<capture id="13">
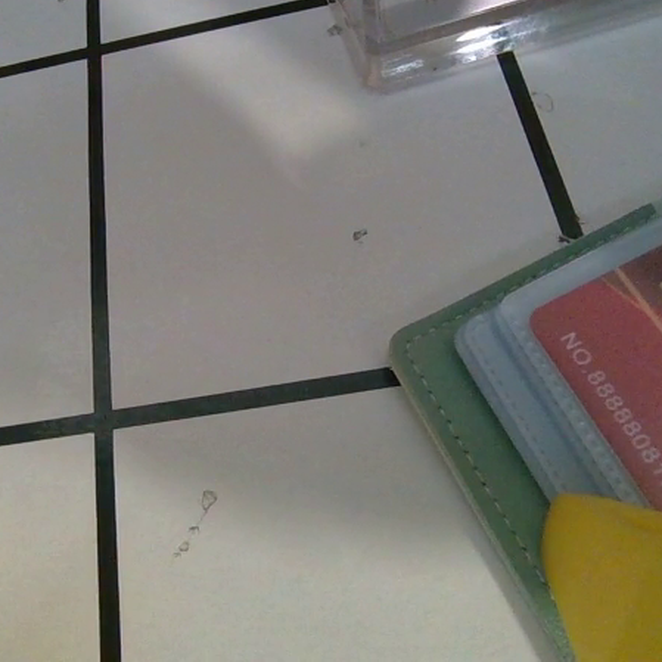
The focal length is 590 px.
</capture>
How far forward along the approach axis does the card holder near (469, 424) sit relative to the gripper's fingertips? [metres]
0.017m
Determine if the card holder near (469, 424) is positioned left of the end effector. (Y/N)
N
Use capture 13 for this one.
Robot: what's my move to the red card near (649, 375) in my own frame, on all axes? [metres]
Right: 0.063m, up: 0.022m and forward: 0.010m
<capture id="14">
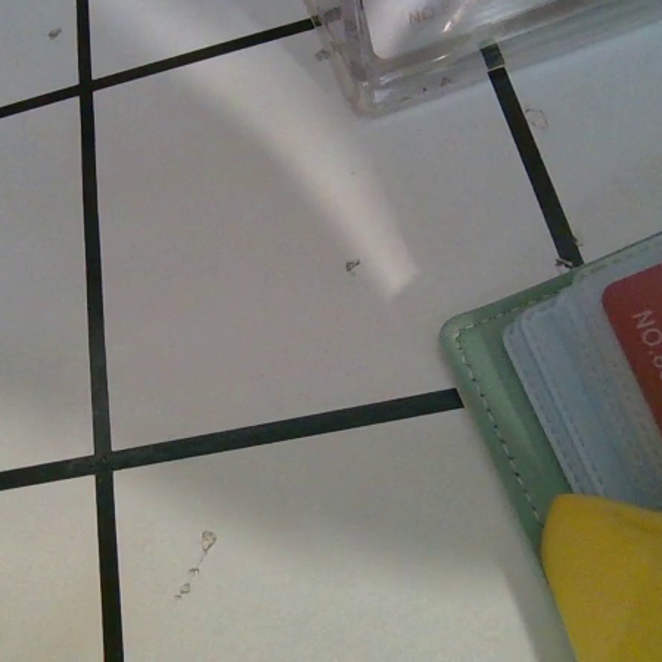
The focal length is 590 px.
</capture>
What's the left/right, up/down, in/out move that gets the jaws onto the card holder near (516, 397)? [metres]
Right: 0.045m, up: 0.014m and forward: 0.015m
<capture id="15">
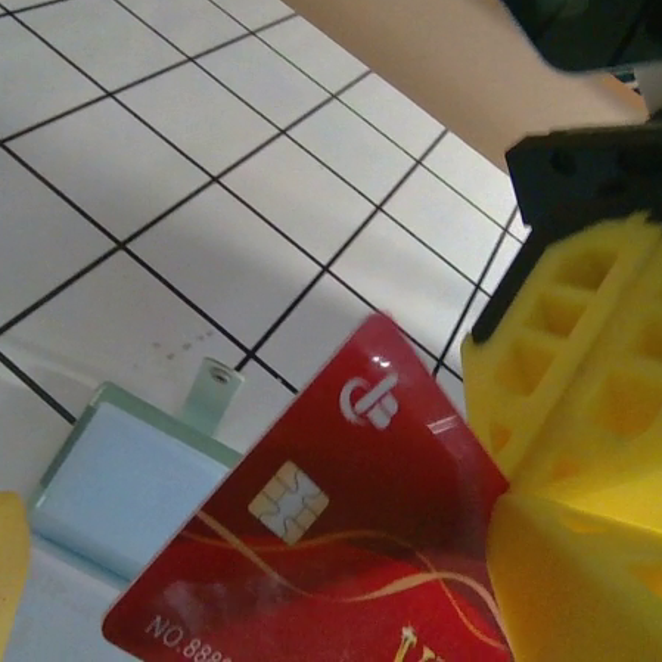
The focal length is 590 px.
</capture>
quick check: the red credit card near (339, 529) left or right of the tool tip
Right
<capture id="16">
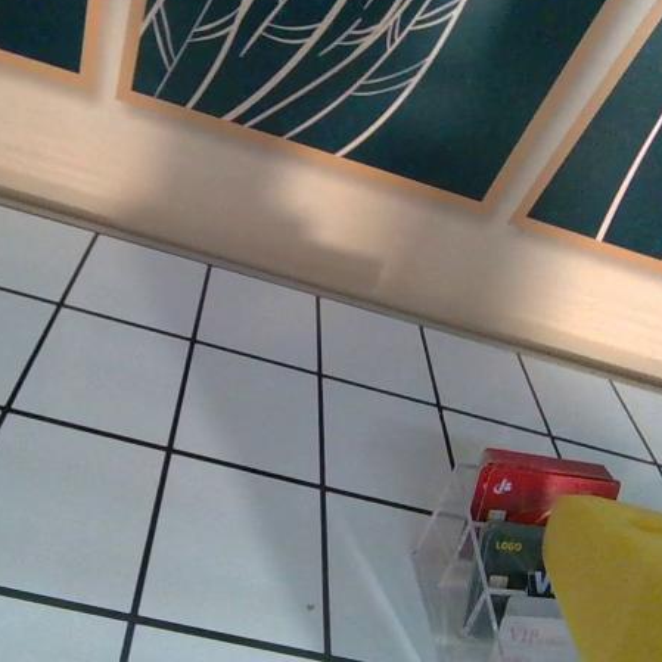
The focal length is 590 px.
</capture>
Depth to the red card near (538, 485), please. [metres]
0.321m
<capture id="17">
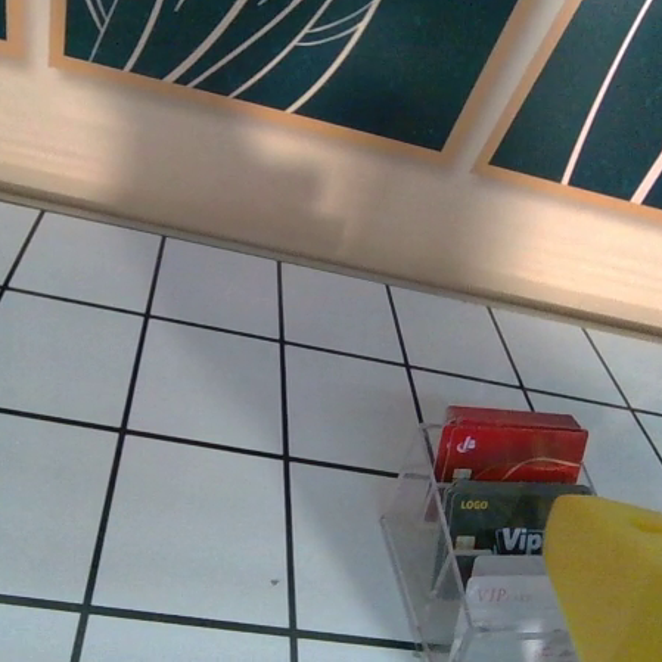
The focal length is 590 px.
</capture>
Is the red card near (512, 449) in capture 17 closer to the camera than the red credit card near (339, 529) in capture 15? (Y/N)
N
